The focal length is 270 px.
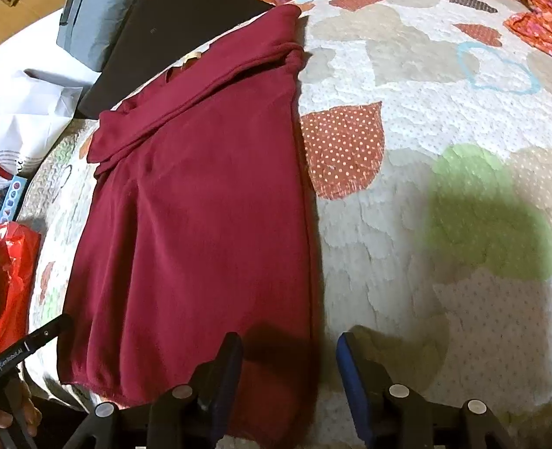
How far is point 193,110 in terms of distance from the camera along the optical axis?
290mm

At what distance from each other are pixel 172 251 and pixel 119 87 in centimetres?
66.0

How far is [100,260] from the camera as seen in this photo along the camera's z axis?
0.263 meters

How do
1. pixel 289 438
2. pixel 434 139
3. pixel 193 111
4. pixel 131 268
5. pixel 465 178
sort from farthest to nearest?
pixel 193 111, pixel 131 268, pixel 434 139, pixel 465 178, pixel 289 438

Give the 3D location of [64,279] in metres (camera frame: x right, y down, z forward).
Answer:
(-0.341, 0.069, 0.328)

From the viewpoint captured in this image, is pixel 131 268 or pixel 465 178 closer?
pixel 465 178

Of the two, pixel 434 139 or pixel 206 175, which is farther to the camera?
pixel 206 175

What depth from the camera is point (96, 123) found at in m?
0.629

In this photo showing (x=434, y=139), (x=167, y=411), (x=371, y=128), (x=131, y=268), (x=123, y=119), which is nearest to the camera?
(x=167, y=411)

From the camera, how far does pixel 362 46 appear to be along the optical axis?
9.16 inches

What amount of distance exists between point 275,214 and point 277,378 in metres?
0.098

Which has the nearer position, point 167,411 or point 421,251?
point 167,411

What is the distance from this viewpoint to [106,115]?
1.321ft

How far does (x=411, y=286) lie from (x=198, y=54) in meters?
0.484

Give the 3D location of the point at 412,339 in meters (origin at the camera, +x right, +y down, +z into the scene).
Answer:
(0.067, 0.054, 0.111)

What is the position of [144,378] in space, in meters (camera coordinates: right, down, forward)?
(-0.099, 0.108, 0.156)

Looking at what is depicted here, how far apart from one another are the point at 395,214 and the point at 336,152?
64mm

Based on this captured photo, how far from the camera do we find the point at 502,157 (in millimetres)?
128

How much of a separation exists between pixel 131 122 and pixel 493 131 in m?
0.455

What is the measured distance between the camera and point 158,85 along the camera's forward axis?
422 mm

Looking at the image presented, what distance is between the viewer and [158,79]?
1.414 feet

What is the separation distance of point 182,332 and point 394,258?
0.466ft

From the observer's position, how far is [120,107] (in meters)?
0.439
